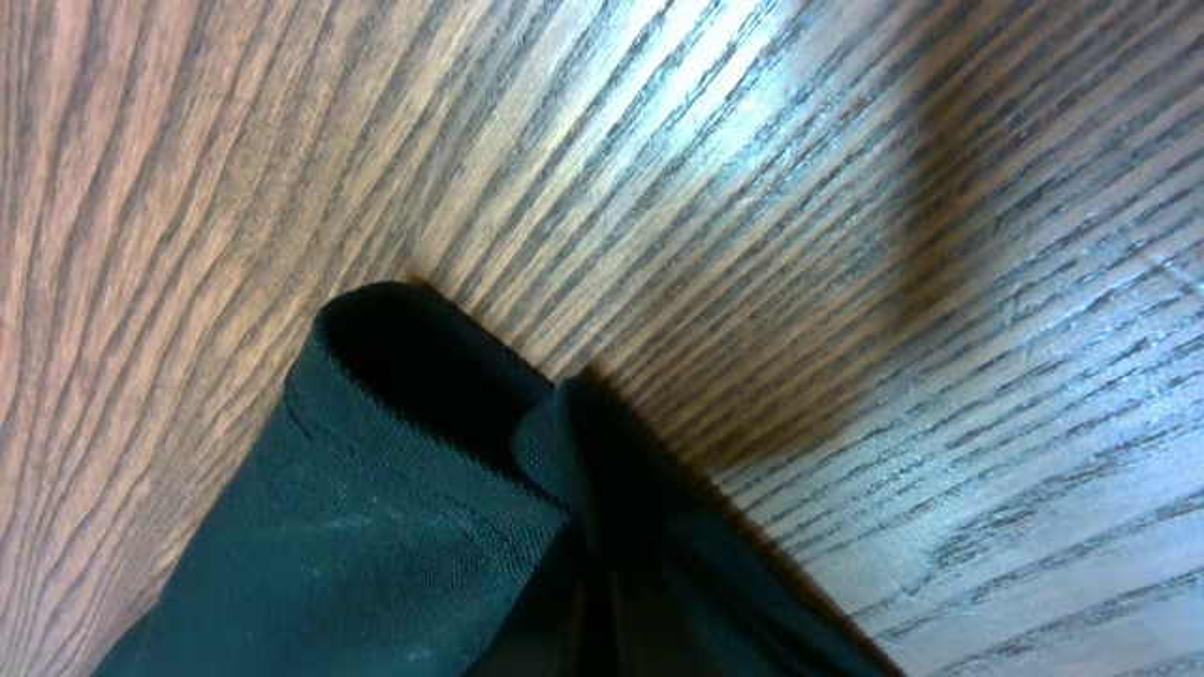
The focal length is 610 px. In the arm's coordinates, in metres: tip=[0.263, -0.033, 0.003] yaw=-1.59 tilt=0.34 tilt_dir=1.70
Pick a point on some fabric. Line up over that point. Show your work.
Fabric: pixel (461, 529)
Spot straight below the gripper: (623, 501)
Gap right in the image ≈ -0.028 m
Gap up in the image ≈ -0.009 m
Image right, in the arm's axes = (cos(yaw), sin(yaw)) = (cos(-1.59), sin(-1.59)) = (-0.019, -1.000)
Image up, in the arm's axes = (-sin(yaw), cos(yaw)) = (1.000, -0.019)
Move = gap right × image right + gap up × image up = -0.028 × (-0.019, -1.000) + (-0.009) × (1.000, -0.019) = (-0.008, 0.028) m
Target = tip + move = (0.263, -0.033) + (-0.008, 0.028) = (0.255, -0.005) m
Distance to move = √((-0.008)² + 0.028²) = 0.029 m
Already lined up (within 0.02 m)? 0.029 ≥ 0.02, so no
